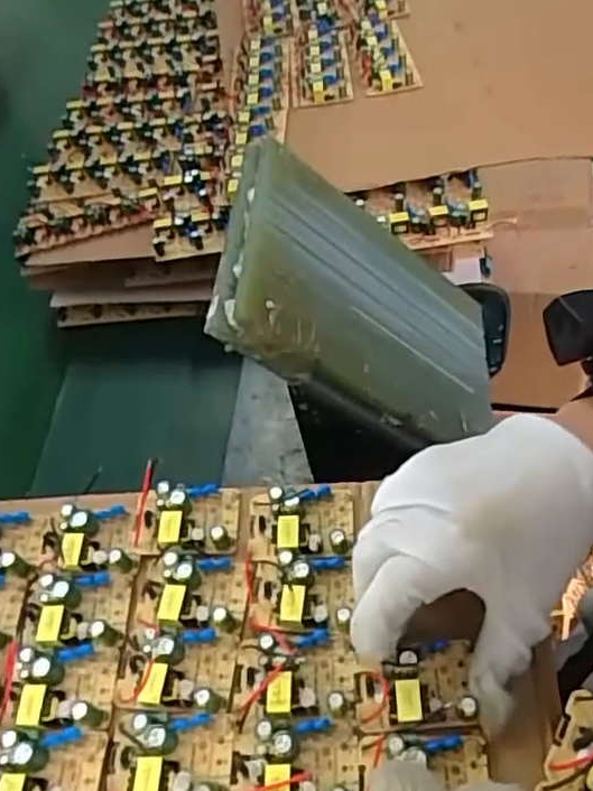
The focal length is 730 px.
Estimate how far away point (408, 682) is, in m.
0.30
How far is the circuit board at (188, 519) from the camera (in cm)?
36.0
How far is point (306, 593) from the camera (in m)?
0.32
